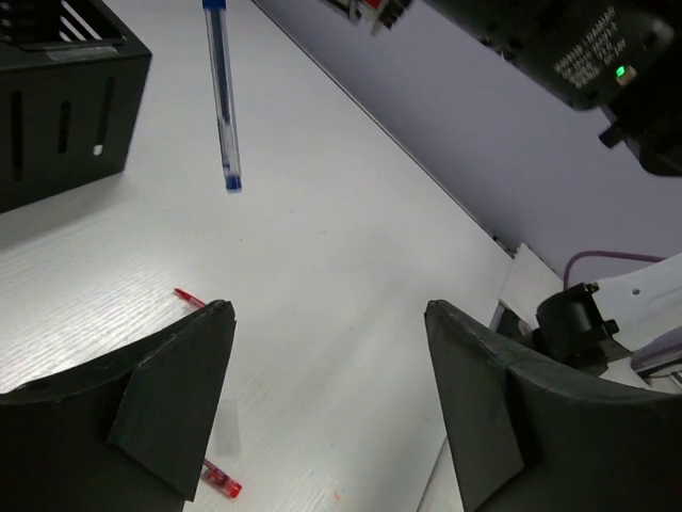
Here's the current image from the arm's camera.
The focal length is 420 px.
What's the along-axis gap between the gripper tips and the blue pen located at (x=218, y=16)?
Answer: about 12.0 centimeters
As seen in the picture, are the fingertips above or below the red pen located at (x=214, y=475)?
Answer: above
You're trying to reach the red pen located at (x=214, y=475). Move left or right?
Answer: left
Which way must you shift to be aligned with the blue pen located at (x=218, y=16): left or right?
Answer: left
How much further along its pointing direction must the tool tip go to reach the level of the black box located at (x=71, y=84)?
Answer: about 17.6 centimeters
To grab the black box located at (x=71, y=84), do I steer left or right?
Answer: left
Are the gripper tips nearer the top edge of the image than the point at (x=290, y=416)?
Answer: yes
